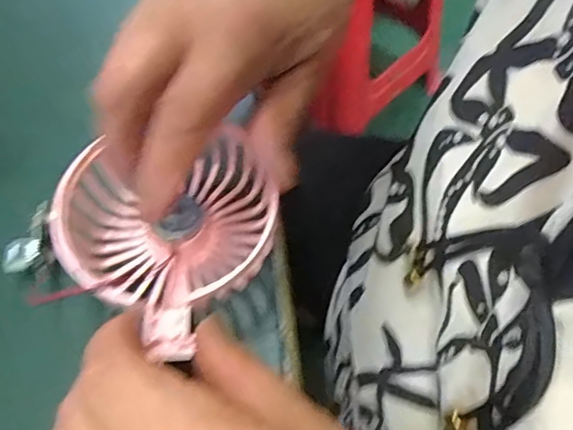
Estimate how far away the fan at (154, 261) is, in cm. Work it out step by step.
Edge pixels: (231, 126), (156, 359)
Actual span ≈ 10.7 cm
Span in the image = sqrt((231 - 156)^2 + (359 - 126)^2) = 245 px
Focal length ≈ 520 px
Depth = focal length * actual span / span in the image = 520 * 10.7 / 245 = 22.7 cm
